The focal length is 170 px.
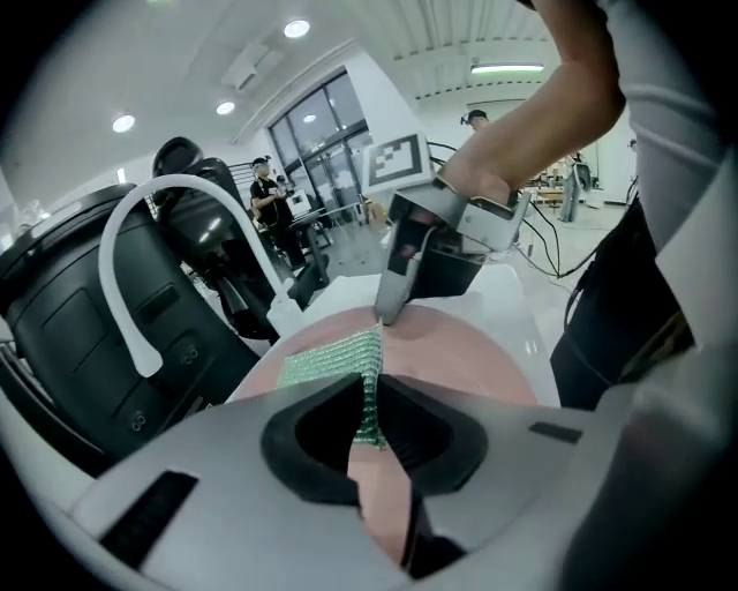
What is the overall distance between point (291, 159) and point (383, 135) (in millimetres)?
3209

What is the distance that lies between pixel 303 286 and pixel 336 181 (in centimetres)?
516.7

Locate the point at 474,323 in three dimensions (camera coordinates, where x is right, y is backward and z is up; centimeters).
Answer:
(18.2, -26.9, -5.8)

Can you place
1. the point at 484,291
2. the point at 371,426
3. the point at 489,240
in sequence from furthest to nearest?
the point at 484,291 → the point at 489,240 → the point at 371,426

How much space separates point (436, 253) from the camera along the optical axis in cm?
17.1

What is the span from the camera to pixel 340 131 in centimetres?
376.6

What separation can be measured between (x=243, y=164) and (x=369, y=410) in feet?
24.82

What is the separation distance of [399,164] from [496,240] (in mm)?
105

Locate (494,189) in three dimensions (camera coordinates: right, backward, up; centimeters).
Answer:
(11.3, -12.3, 9.0)

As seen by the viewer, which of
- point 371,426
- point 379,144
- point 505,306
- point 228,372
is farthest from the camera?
point 228,372

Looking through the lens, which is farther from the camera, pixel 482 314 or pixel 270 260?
pixel 270 260

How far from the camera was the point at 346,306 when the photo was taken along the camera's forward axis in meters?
0.43

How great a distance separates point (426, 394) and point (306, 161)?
6.40 metres

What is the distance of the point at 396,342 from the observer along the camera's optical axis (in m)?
0.18

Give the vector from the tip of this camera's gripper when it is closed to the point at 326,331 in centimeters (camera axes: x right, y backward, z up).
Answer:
(-5.5, -8.2, 0.6)

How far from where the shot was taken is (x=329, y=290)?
1.622 ft

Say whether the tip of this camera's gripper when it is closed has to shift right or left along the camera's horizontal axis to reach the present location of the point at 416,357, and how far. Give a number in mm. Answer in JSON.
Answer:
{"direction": "right", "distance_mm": 39}

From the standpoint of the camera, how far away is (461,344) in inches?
5.47

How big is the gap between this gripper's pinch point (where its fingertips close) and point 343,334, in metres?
0.09

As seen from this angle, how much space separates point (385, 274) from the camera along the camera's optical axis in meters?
0.16

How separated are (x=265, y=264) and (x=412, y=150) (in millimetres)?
254

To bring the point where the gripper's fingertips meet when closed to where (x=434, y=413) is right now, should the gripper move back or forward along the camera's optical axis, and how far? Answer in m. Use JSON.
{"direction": "back", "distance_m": 0.052}

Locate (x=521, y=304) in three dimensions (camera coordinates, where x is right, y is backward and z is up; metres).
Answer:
(0.276, -0.253, -0.025)

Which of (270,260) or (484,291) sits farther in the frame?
(270,260)

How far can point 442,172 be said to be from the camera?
0.13 metres

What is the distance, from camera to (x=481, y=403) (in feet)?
0.19

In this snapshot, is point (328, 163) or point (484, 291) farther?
point (328, 163)
